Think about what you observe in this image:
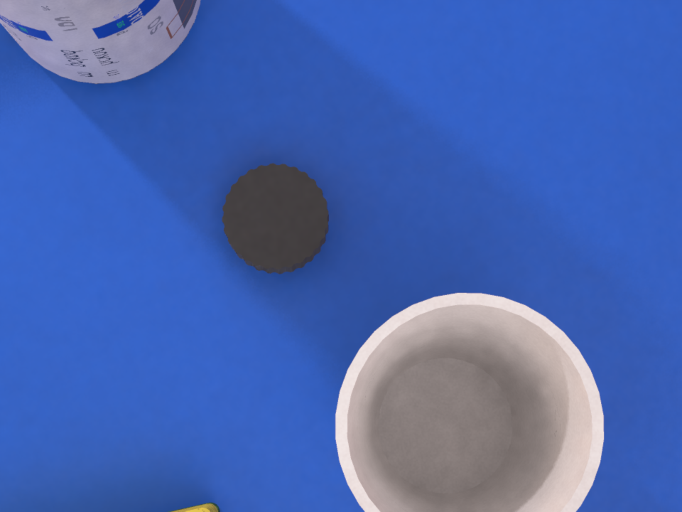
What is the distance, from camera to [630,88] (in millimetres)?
486

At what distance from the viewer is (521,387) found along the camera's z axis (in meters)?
0.447

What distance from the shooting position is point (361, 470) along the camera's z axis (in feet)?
1.299

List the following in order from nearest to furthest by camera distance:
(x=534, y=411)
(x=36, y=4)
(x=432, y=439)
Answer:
(x=36, y=4) < (x=534, y=411) < (x=432, y=439)

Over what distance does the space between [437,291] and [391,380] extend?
0.114ft

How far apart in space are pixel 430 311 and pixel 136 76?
0.149m

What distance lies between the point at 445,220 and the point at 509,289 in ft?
0.099

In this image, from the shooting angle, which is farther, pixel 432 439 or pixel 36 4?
pixel 432 439

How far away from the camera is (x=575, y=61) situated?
19.16 inches

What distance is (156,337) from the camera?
1.564 ft

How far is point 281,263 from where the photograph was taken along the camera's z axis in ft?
1.521

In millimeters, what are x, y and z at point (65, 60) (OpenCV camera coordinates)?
(-84, -59, 452)

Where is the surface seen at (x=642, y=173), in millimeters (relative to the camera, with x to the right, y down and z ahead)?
(98, -27, 483)

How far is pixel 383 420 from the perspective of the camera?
470 mm

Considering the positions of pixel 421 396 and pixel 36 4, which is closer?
pixel 36 4

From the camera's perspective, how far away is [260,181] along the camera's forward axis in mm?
466

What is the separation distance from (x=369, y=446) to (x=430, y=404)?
4.4 cm
